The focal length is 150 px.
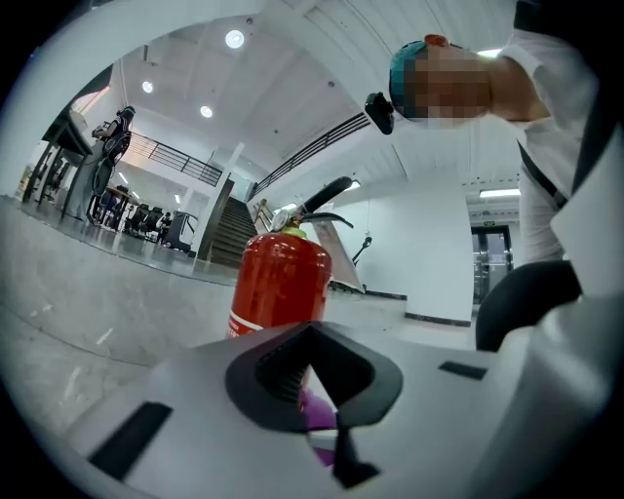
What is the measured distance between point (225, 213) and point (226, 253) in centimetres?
204.5

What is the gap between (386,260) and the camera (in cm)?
256.1

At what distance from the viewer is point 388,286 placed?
2406 mm

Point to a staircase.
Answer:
[219, 229]

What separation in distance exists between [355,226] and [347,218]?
0.337 meters

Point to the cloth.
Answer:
(319, 414)

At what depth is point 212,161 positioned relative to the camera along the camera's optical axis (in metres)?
5.518

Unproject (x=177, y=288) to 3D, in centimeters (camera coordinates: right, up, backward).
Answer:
(-35.2, -10.5, -30.7)

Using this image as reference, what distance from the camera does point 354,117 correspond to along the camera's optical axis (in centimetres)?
249.0

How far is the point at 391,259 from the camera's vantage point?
2.498 metres

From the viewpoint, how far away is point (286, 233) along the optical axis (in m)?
0.199

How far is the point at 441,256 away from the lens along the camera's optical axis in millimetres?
1903

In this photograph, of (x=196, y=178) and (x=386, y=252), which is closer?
(x=386, y=252)

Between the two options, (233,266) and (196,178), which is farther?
(196,178)

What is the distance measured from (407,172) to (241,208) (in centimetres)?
515.4

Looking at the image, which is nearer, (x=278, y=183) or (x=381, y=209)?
(x=381, y=209)

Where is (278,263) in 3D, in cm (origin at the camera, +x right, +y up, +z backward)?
(-3.4, -1.5, -15.7)

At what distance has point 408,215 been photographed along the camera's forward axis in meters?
2.454

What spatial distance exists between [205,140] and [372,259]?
8052mm
